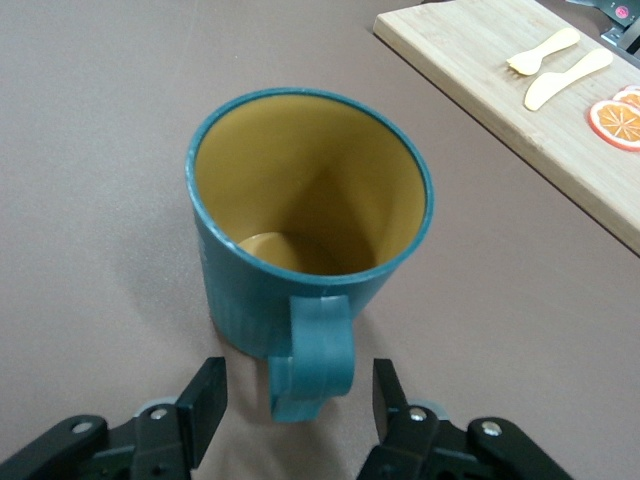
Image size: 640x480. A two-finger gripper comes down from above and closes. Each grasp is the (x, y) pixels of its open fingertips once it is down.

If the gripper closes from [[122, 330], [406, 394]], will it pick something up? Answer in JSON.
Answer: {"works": false, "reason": "off_balance"}

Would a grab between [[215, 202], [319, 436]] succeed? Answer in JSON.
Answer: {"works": false, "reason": "finger_hits_object"}

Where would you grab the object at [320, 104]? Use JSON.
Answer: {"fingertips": [[178, 207], [414, 268]]}

